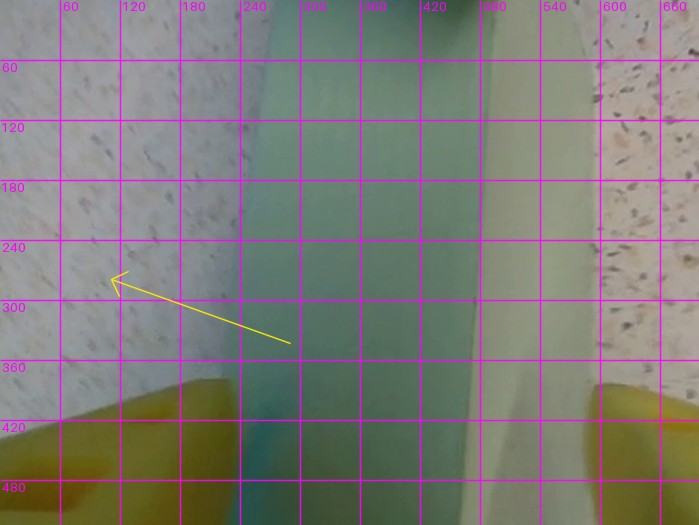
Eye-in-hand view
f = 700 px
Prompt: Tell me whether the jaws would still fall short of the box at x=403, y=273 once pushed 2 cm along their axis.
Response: No

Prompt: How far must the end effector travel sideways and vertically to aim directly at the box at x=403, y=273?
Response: 0.1 cm left and 1.7 cm up

